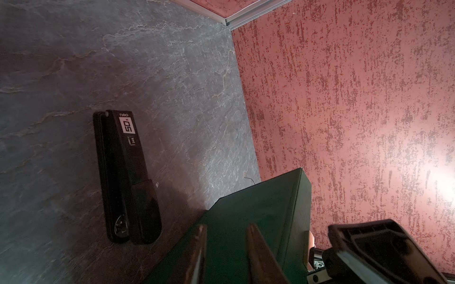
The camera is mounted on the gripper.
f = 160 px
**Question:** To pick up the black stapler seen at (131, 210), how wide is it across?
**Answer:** Something like 5.7 centimeters.

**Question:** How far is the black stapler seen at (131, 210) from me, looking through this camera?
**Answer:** Maybe 17.1 centimeters.

